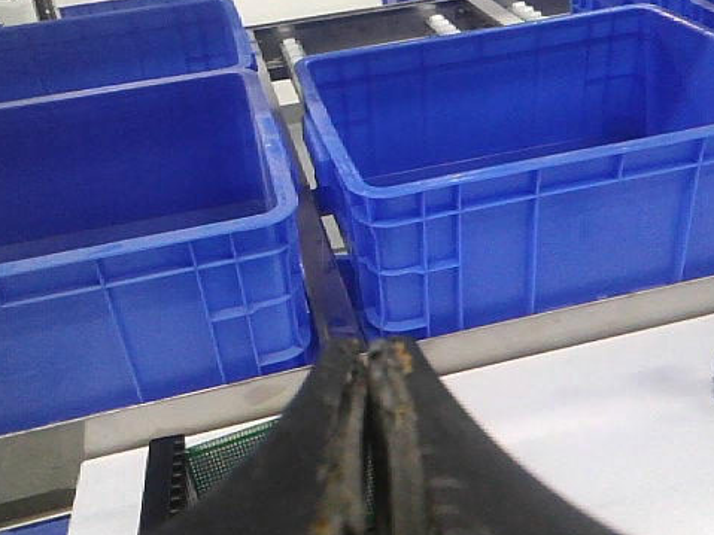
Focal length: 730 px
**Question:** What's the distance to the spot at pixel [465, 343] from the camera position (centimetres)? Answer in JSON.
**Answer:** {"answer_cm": 61.6}

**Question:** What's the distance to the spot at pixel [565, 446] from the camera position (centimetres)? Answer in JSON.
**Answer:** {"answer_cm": 53.0}

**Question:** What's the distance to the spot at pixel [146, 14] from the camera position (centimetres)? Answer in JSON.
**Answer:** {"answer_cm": 99.5}

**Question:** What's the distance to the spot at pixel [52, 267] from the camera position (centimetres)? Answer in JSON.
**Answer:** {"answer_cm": 50.1}

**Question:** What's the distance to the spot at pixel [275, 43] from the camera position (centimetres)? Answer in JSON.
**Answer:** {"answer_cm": 137.0}

